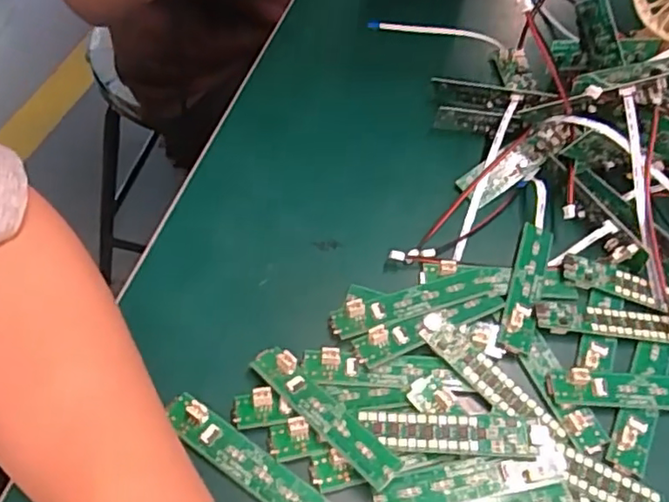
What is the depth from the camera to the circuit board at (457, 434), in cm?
27.0
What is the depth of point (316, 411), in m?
0.271
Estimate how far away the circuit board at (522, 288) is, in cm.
32.1
